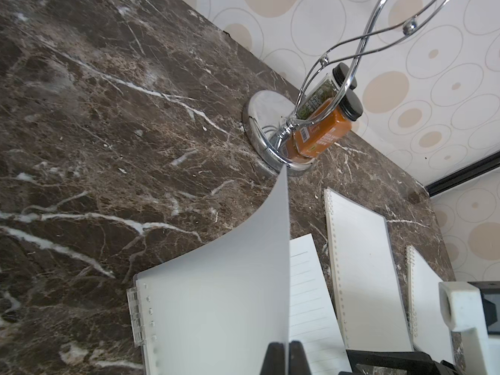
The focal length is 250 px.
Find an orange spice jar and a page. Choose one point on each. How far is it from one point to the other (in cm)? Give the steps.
Orange spice jar: at (314, 139), depth: about 38.4 cm
Page: at (331, 362), depth: about 24.0 cm
Difference across the image: about 23.8 cm
Depth difference = 38.4 - 24.0 = 14.4 cm
Distance = sqrt(difference across the image^2 + depth difference^2) = sqrt(23.8^2 + 14.4^2) = 27.8 cm
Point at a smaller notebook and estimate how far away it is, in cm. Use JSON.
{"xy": [429, 329], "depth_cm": 50.1}
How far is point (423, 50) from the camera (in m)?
0.518
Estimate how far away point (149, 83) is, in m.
0.306
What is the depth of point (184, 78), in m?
0.345
